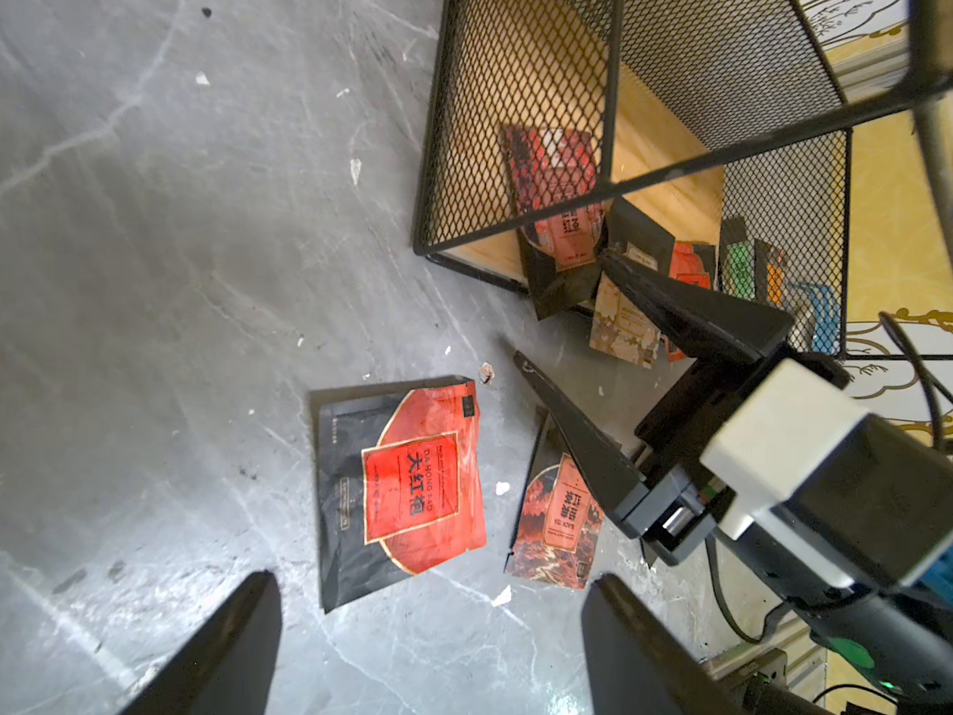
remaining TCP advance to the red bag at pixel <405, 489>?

approx. 9 centimetres

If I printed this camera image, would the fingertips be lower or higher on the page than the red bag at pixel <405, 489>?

lower

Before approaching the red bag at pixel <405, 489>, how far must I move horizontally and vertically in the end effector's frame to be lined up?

left: 1 centimetre and down: 6 centimetres

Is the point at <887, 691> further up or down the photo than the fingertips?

down

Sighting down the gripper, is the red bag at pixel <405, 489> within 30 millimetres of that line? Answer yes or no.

no

